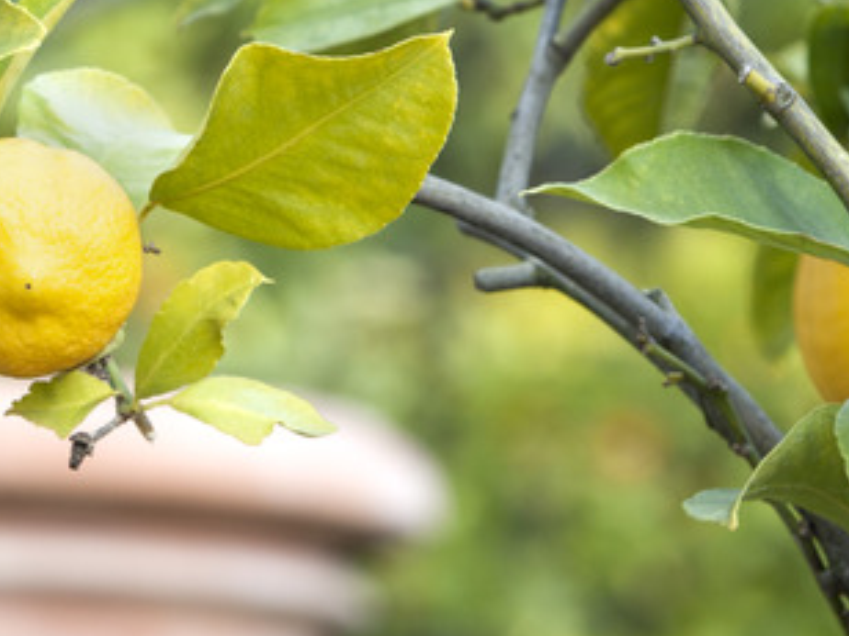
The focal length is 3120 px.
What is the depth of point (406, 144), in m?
0.752
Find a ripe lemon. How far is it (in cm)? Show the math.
Position in the image: (31, 260)
Endpoints: (15, 375), (48, 147)
Apparent size = sqrt((48 - 15)**2 + (375 - 147)**2) = 230 px
Real size ~ 5.7 cm
Distance from the camera = focal length * real size / apparent size = 3120 * 5.7 / 230 = 77.3 cm
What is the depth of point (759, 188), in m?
0.810
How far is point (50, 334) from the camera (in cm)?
77.0
